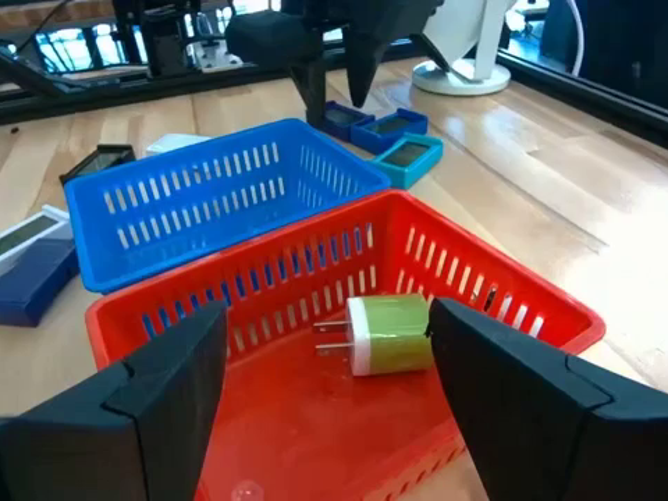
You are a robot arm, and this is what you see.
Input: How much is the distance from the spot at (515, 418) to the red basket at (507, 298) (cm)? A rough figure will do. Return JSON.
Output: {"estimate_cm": 12}
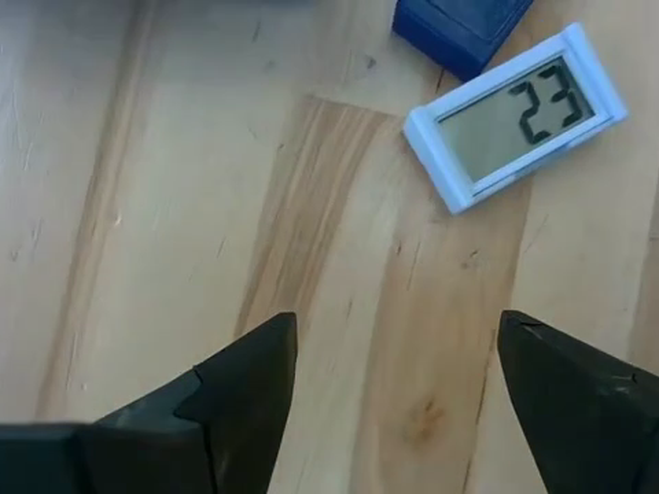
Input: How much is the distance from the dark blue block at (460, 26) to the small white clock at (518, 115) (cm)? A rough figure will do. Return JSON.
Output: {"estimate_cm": 3}
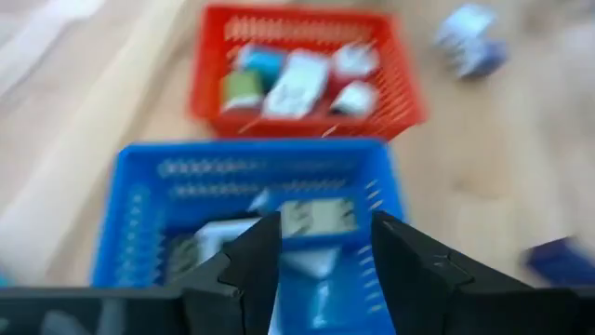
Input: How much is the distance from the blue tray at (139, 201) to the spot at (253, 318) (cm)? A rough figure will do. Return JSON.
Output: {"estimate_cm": 13}
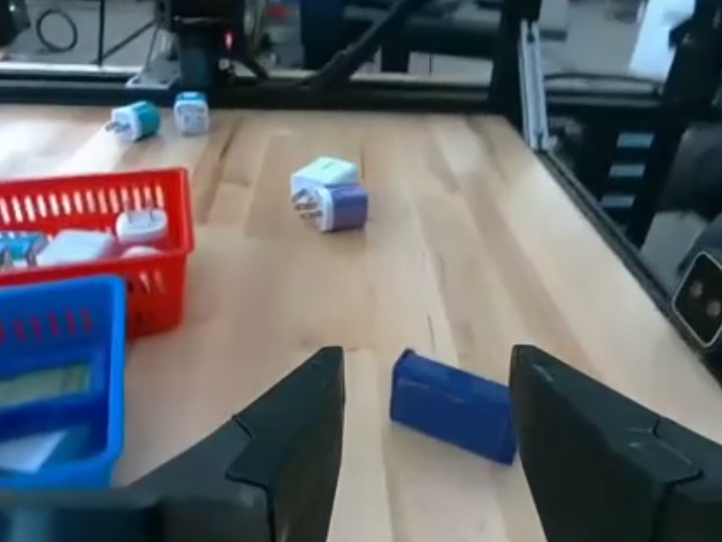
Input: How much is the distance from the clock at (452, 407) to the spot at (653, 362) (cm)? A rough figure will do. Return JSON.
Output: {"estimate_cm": 14}
